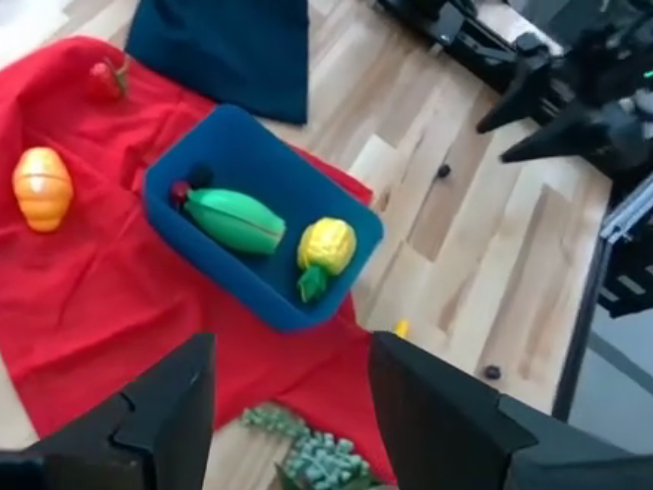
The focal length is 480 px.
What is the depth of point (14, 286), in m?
0.384
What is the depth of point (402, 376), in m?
0.087
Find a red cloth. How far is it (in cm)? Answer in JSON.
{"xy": [94, 300], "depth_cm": 40.0}
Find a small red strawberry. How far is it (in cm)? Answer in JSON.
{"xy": [107, 76], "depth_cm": 45.0}
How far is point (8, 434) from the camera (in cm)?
35.3
